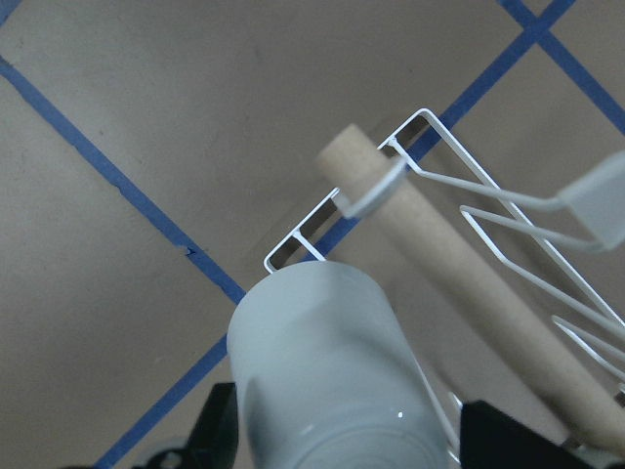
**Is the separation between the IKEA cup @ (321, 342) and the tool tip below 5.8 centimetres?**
Yes

